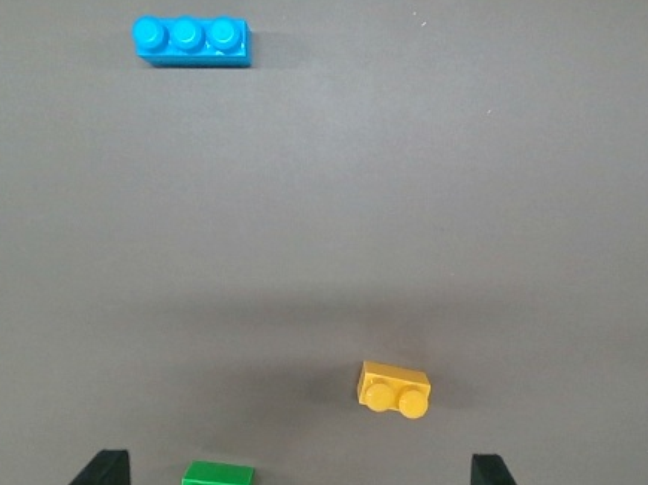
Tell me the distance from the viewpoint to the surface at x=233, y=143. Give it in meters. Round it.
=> 0.54 m.
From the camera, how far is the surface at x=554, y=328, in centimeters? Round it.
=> 56 cm.
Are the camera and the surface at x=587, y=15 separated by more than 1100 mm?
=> No.
